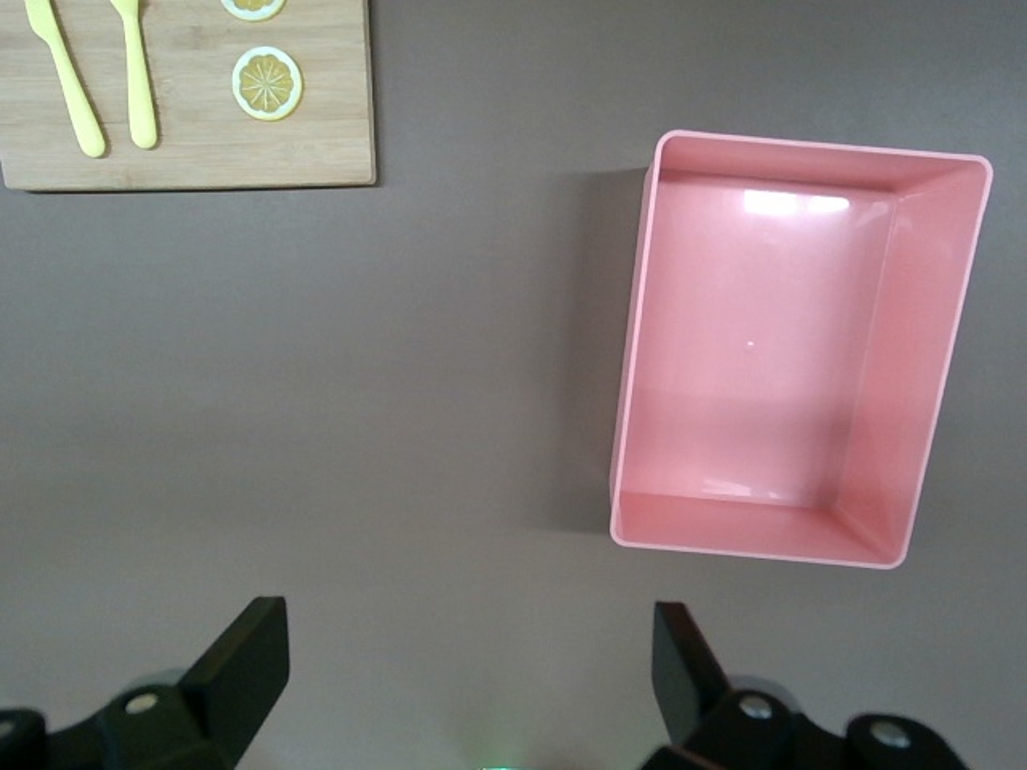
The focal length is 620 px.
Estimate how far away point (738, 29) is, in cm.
51.5
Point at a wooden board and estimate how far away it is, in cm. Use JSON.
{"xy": [193, 153], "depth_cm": 53.9}
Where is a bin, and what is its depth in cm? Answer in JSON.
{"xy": [771, 538], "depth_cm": 52.7}
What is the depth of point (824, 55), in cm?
51.6
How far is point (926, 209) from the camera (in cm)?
50.1
